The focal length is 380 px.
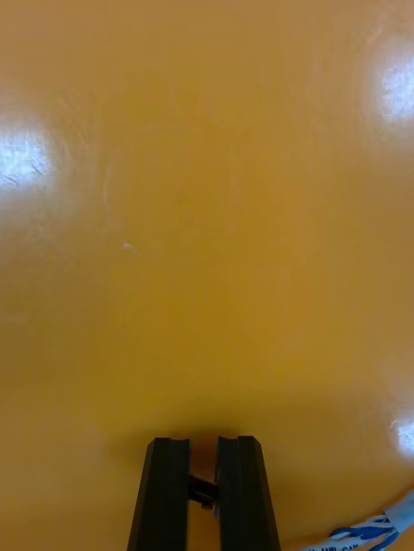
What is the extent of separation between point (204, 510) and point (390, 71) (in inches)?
4.93

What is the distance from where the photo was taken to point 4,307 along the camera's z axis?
98 mm

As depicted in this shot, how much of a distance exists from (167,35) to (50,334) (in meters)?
0.079

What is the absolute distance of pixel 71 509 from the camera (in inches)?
4.43

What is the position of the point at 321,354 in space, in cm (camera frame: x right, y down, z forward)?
(3.0, 2.1, 9.9)

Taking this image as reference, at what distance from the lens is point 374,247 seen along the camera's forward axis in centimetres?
9.2

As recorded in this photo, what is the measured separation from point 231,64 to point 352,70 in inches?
1.08

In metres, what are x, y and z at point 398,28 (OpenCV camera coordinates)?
(0.042, -0.055, 0.081)

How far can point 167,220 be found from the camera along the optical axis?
92mm

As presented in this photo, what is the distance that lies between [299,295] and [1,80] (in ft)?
0.289

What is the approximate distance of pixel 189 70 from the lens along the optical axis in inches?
3.32

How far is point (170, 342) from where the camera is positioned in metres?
0.099

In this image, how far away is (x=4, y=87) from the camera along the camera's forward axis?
0.282 ft

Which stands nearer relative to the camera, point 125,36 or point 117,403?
point 125,36

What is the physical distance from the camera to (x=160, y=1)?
81 millimetres

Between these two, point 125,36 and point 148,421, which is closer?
point 125,36

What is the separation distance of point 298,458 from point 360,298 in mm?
49

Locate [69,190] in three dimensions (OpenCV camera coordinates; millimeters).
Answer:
(-34, -21, 91)

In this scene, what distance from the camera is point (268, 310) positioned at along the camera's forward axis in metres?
0.097

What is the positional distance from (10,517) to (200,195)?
0.111m
